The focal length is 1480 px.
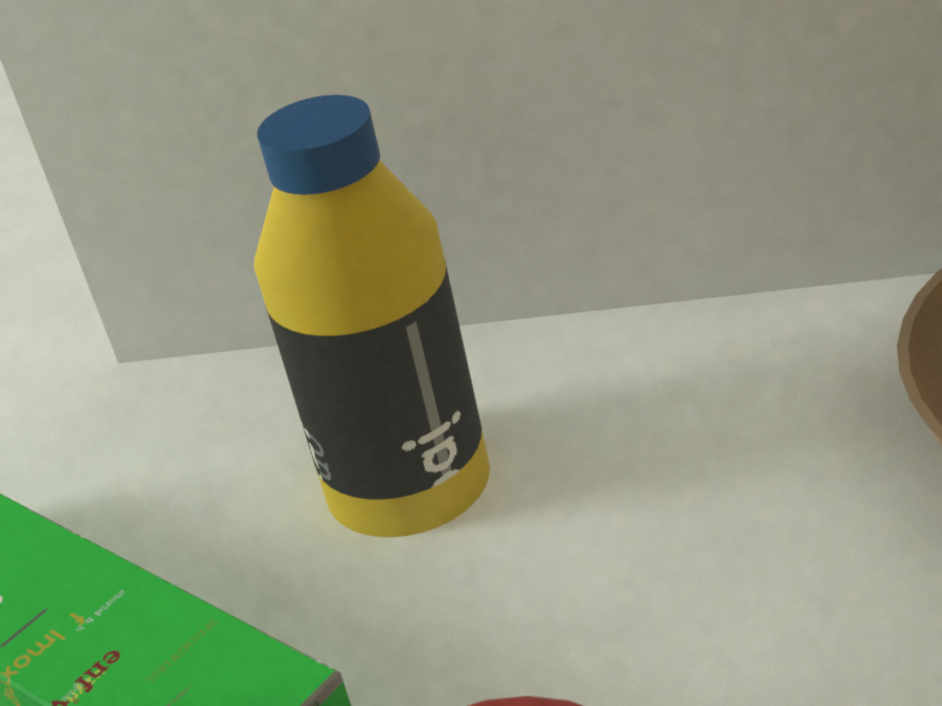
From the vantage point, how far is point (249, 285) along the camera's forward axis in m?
0.514

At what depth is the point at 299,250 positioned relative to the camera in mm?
387

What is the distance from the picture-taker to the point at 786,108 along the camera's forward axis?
1.518 ft

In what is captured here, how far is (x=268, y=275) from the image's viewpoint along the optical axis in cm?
39.6

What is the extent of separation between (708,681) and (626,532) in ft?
0.196

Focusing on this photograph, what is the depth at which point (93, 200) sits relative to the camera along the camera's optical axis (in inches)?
19.60

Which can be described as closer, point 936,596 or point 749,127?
point 936,596

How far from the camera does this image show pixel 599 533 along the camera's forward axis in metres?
0.422

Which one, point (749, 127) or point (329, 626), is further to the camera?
point (749, 127)

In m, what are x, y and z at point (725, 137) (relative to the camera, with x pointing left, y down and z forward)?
(-0.081, -0.068, 0.470)

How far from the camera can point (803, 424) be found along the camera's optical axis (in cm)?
44.5

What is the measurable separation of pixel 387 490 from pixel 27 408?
0.167 metres

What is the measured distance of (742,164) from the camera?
47.5 centimetres

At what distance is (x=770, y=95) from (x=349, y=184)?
152 mm

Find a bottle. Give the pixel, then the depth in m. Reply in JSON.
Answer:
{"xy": [366, 324], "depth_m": 0.392}

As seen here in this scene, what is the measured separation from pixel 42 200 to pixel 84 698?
35.1cm

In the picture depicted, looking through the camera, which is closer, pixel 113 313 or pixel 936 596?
pixel 936 596

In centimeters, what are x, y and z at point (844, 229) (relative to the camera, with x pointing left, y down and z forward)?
(-12.3, -4.1, 48.7)
